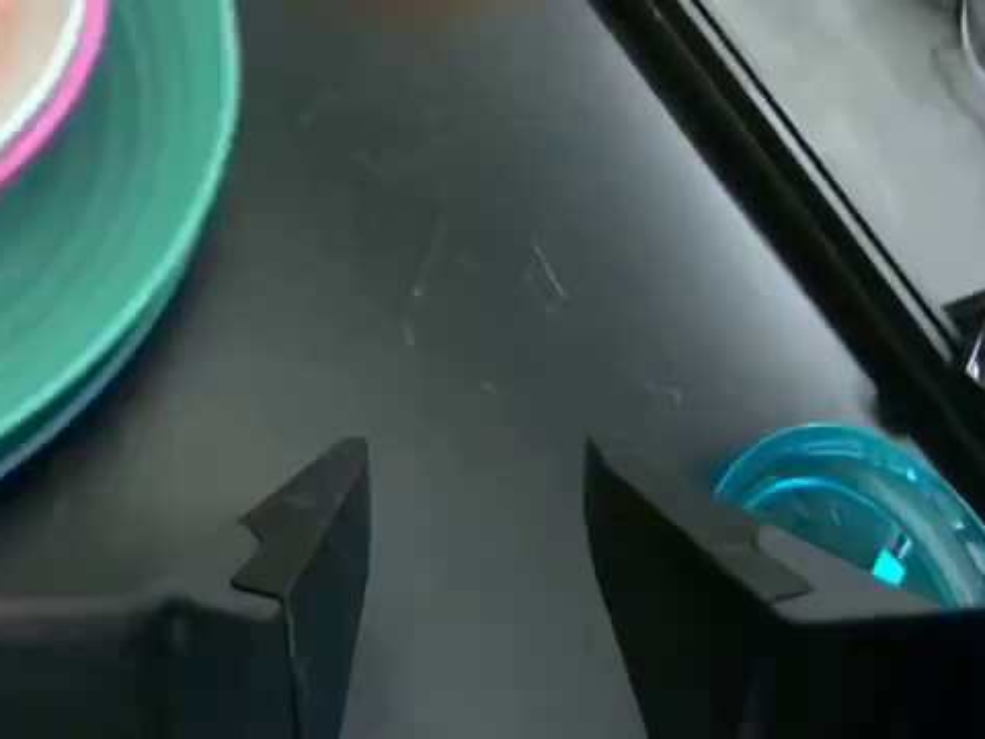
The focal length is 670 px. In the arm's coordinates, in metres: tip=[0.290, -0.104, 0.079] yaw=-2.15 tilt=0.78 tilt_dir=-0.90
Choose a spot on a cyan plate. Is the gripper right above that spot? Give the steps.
Cyan plate: pixel (867, 516)
Where the gripper would land: (354, 540)
Gap right in the image ≈ 0.201 m
Gap up in the image ≈ 0.016 m
Image right, in the arm's axes = (cos(yaw), sin(yaw)) = (cos(-2.15), sin(-2.15)) = (-0.547, -0.837)
Image up, in the arm's axes = (-sin(yaw), cos(yaw)) = (0.837, -0.547)
Move = gap right × image right + gap up × image up = 0.201 × (-0.547, -0.837) + 0.016 × (0.837, -0.547) = (-0.097, -0.177) m
Target = tip + move = (0.290, -0.104) + (-0.097, -0.177) = (0.193, -0.281) m
Distance to move = √((-0.097)² + (-0.177)²) = 0.202 m
Lined up (within 0.02 m)? 0.202 ≥ 0.02, so no
